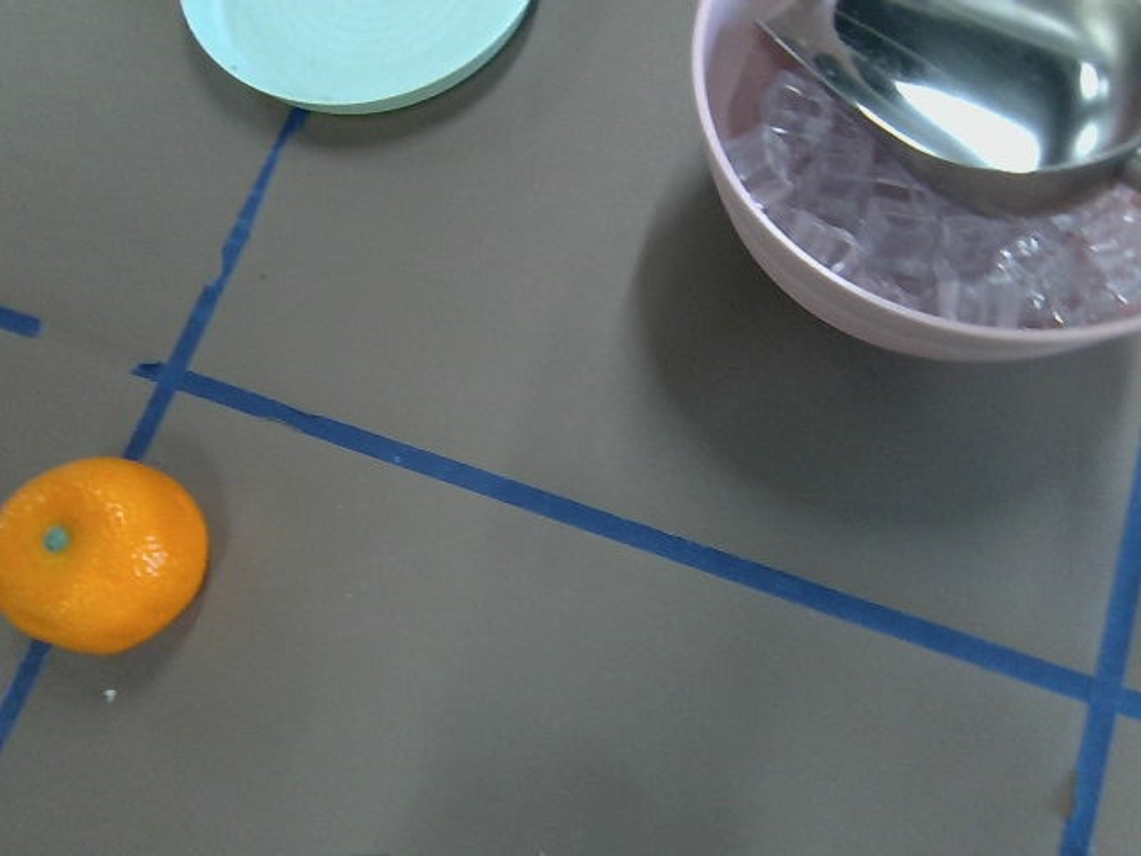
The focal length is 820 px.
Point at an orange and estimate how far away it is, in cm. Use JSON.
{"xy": [104, 539], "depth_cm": 30.2}
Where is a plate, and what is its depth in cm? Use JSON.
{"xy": [318, 54], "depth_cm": 40.5}
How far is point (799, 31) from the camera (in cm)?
30.9
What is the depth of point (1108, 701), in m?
0.30
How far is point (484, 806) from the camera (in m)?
0.31
